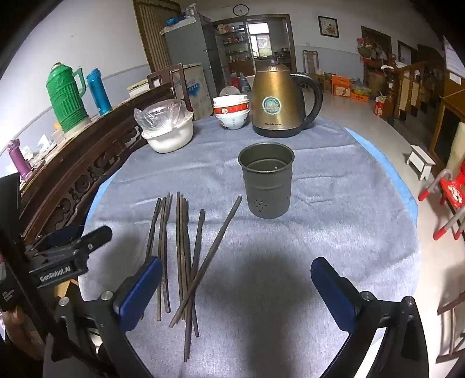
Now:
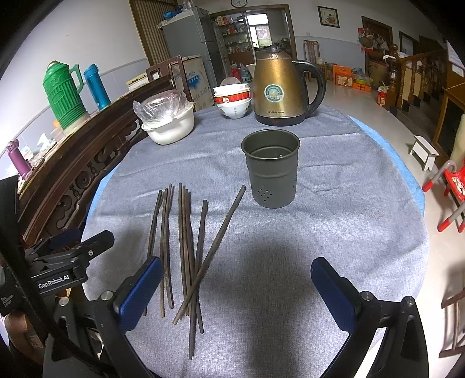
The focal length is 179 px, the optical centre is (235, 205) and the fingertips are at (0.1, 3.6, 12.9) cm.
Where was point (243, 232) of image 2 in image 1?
[238, 241]
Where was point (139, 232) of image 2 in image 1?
[137, 238]
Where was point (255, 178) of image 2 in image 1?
[250, 190]
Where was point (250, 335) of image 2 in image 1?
[243, 340]
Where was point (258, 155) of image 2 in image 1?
[253, 167]
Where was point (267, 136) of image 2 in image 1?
[263, 149]
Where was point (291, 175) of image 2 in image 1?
[285, 187]
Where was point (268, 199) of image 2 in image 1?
[263, 210]
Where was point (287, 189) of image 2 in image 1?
[281, 200]
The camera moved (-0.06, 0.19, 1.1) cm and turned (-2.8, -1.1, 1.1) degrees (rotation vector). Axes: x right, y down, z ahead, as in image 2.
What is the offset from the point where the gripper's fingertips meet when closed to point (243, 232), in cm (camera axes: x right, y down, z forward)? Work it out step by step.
In image 1: (238, 241)
Lens distortion: small
Corrected for the turn = (238, 241) rotated by (2.8, 1.1, -1.1) degrees = (242, 232)
Parallax in x = 242 - 243 = -1 px, too small to triangulate
Depth ≈ 26.6 cm
Right of the camera = (x - centre x) * depth / focal length = (243 - 235) * 26.6 / 179 = 1.2 cm
Down from the camera = (y - centre y) * depth / focal length = (232 - 205) * 26.6 / 179 = 4.0 cm
From the fingertips = (right, down, depth) - fingertips = (1.2, 4.0, 26.6) - (0.1, 3.6, 12.9) = (1.1, 0.4, 13.7) cm
Between the fingers? no
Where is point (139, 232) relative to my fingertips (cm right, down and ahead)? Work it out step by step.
In image 1: (137, 238)
Lens distortion: too large to triangulate
Depth ≈ 30.6 cm
Right of the camera ≈ -18.5 cm
Down from the camera ≈ 5.2 cm
From the fingertips = (right, down, depth) - fingertips = (-18.5, 5.2, 30.6) - (0.1, 3.6, 12.9) = (-18.6, 1.6, 17.7) cm
Between the fingers? no
